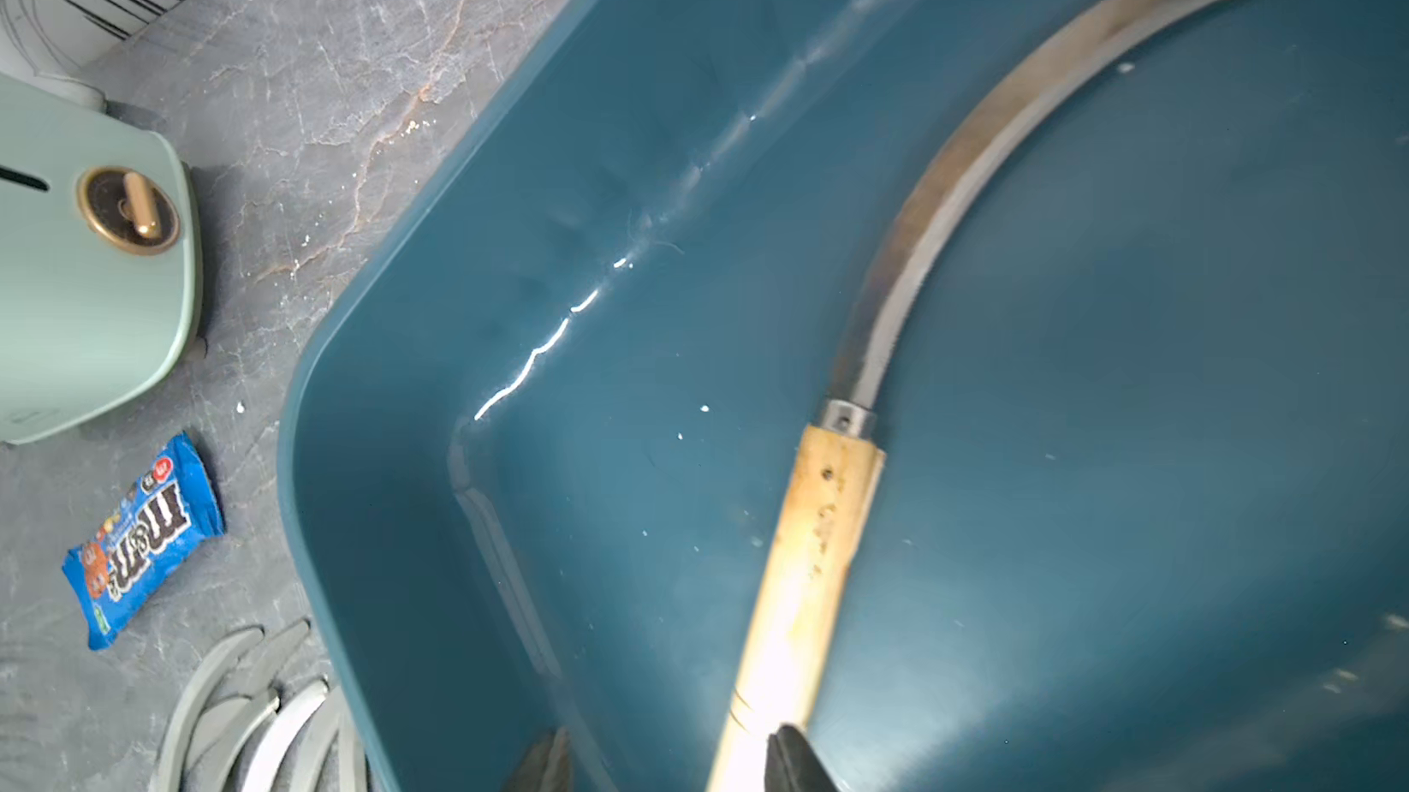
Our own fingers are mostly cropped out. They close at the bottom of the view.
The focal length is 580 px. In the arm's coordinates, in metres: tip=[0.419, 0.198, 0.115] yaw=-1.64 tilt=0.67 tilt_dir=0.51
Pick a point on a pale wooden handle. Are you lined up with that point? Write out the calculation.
Pale wooden handle: pixel (804, 596)
Spot straight below the gripper: (774, 649)
Offset right in the image ≈ 0.008 m
Offset up in the image ≈ 0.015 m
Image right, in the arm's axes = (cos(yaw), sin(yaw)) = (cos(-1.64), sin(-1.64)) = (-0.069, -0.998)
Image up, in the arm's axes = (-sin(yaw), cos(yaw)) = (0.998, -0.069)
Move = offset right * image right + offset up * image up = 0.008 * (-0.069, -0.998) + 0.015 * (0.998, -0.069) = (0.014, -0.009) m
Goal = tip + move = (0.419, 0.198) + (0.014, -0.009) = (0.433, 0.189) m
Length of the move = sqrt(0.014^2 + (-0.009)^2) = 0.017 m
Lined up (within 0.02 m)? 0.017 < 0.02, so yes
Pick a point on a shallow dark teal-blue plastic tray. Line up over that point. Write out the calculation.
Shallow dark teal-blue plastic tray: pixel (1195, 452)
Spot straight below the gripper: (774, 649)
Offset right in the image ≈ 0.103 m
Offset up in the image ≈ 0.051 m
Image right, in the arm's axes = (cos(yaw), sin(yaw)) = (cos(-1.64), sin(-1.64)) = (-0.069, -0.998)
Image up, in the arm's axes = (-sin(yaw), cos(yaw)) = (0.998, -0.069)
Move = offset right * image right + offset up * image up = 0.103 * (-0.069, -0.998) + 0.051 * (0.998, -0.069) = (0.044, -0.106) m
Goal = tip + move = (0.419, 0.198) + (0.044, -0.106) = (0.463, 0.092) m
Length of the move = sqrt(0.044^2 + (-0.106)^2) = 0.115 m
Already lined up (within 0.02 m)? 0.115 >= 0.02, so no
